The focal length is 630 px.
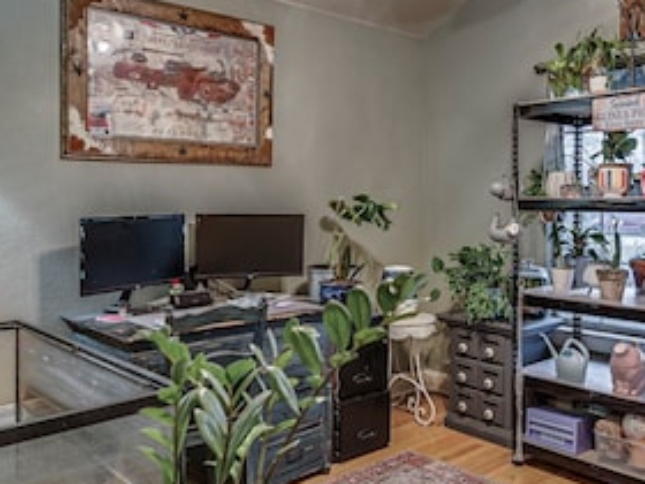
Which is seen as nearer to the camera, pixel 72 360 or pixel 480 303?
pixel 72 360

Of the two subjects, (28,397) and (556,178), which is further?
(556,178)

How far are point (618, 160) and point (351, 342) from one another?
8.26 feet

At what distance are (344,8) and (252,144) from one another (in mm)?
1068

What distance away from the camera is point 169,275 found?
3.16m

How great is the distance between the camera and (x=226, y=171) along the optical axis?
355 centimetres

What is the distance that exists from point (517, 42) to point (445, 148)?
86 cm

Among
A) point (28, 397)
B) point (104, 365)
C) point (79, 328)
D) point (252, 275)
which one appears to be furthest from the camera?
point (252, 275)

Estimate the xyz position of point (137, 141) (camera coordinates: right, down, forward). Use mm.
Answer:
(-879, -503, 3228)

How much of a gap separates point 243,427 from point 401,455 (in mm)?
2676

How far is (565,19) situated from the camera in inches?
136

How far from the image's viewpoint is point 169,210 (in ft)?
11.1

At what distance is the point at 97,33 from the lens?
308cm

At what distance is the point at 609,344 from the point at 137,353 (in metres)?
2.42

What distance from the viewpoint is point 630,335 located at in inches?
130

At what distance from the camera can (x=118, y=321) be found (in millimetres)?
2889

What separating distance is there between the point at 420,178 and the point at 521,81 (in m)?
1.00

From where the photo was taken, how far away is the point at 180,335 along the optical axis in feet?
9.02

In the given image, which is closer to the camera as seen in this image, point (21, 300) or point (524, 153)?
point (21, 300)

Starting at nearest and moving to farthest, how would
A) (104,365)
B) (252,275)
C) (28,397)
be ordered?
(104,365), (28,397), (252,275)

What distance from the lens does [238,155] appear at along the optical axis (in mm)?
3560

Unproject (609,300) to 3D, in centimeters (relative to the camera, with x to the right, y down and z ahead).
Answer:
(130, 26, 271)

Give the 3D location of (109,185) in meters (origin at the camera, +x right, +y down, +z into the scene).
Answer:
(-0.99, -0.28, 3.18)
